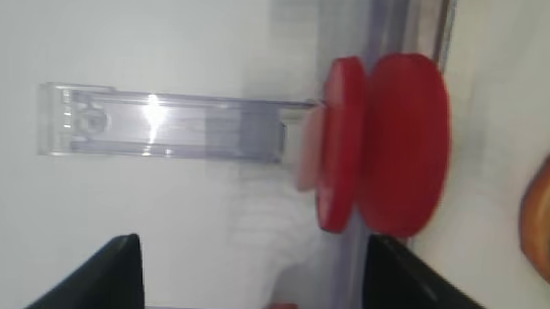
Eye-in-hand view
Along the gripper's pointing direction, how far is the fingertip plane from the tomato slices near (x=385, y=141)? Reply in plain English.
Approximately 9 cm.
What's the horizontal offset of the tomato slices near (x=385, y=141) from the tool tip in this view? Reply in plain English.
Looks like 6 cm right.
